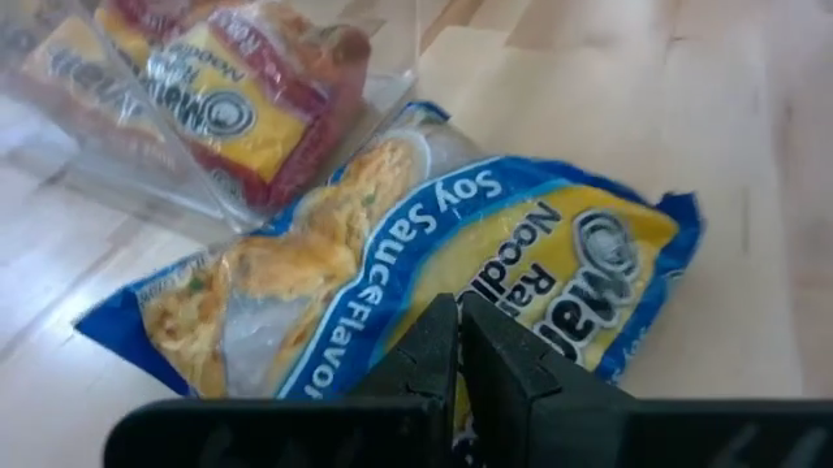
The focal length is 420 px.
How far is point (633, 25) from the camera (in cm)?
25.6
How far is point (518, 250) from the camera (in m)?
0.115
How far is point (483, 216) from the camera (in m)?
0.118
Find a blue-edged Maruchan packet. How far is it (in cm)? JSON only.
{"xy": [270, 317], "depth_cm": 10.9}
